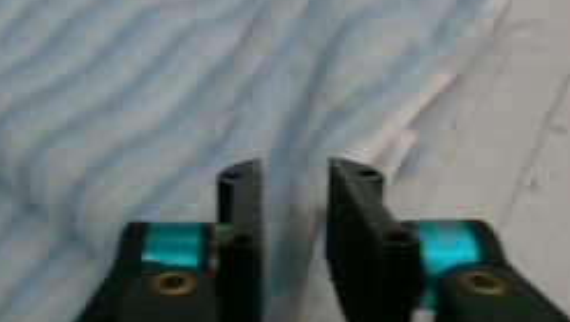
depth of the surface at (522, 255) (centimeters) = 13
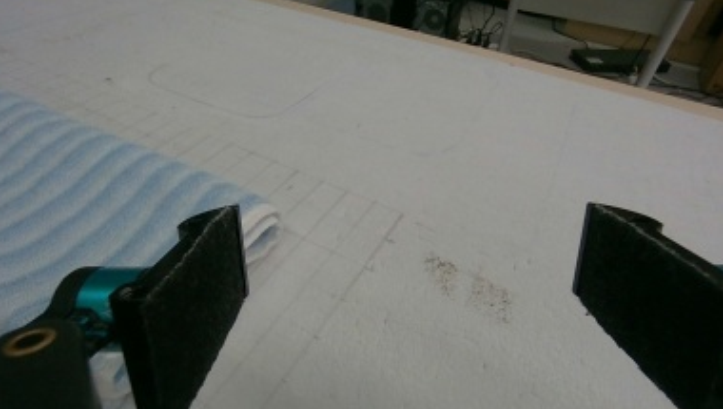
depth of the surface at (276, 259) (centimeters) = 22
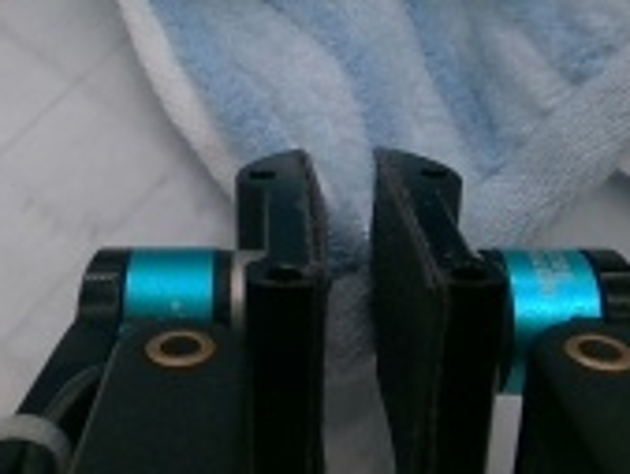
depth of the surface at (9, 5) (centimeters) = 14
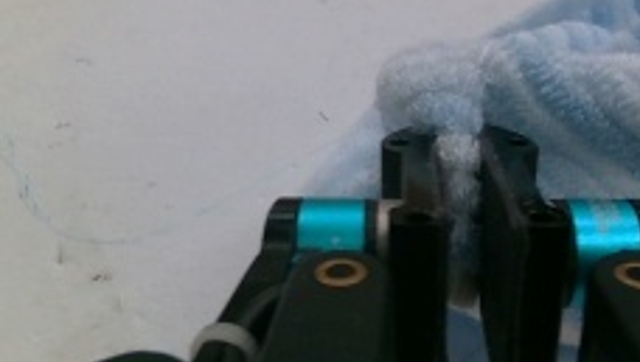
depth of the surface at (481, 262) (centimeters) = 9
